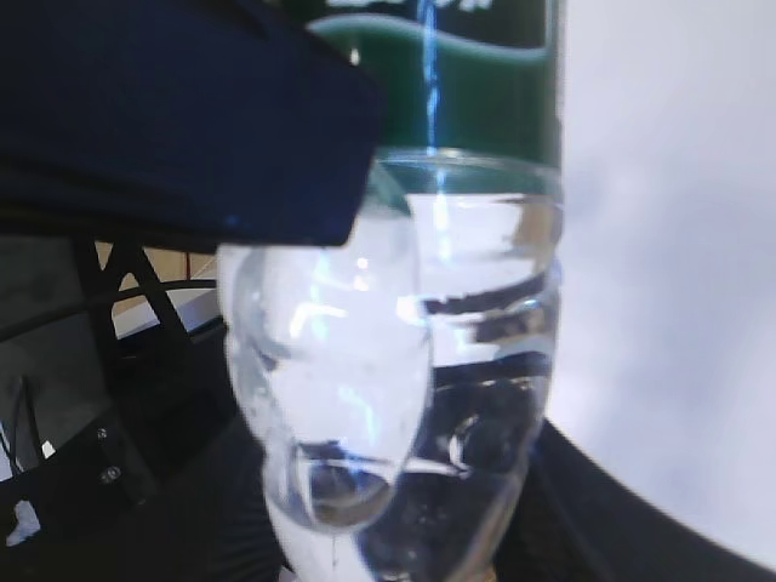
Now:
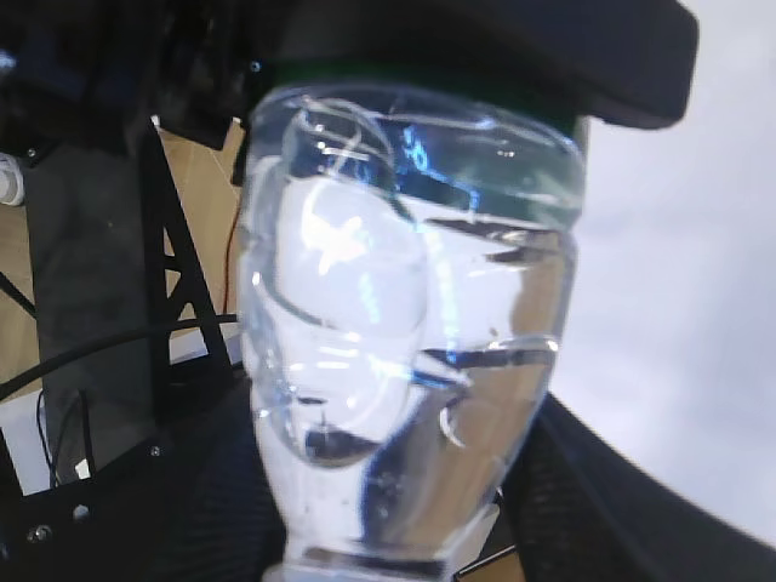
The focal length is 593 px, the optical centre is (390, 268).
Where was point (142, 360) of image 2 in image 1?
[85, 338]
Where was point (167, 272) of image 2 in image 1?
[98, 244]
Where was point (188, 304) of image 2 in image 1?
[128, 274]
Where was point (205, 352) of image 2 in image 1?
[156, 321]
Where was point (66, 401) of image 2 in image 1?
[13, 388]
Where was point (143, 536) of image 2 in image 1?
on the gripper
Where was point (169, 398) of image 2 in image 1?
[122, 372]
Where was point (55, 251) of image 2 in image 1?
out of view
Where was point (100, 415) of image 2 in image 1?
[50, 398]
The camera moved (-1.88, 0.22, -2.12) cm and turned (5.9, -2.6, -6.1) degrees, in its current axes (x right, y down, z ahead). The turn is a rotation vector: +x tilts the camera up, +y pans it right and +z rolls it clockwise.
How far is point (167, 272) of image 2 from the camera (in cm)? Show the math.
Match in image 1: (98, 244)
Lens distortion: small
Without the rotation = (98, 244) rotated by (-5.9, 2.6, 6.1) degrees = (132, 276)
Parallax in x = 132 − 167 = -35 px
Pixels from centre = 132 − 390 = -258 px
Depth = (focal length × move right − pixels from centre × move ahead) ÷ parallax = (593 × (-1.88) − (-258) × (-2.12)) ÷ (-35) = (-1114.84 − 546.96) ÷ (-35) = -1661.8 ÷ (-35) = 47.5 cm
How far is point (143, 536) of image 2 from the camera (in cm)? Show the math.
Match in image 1: it moves with the camera, so can't triangulate
Depth ≈ 6.8 cm
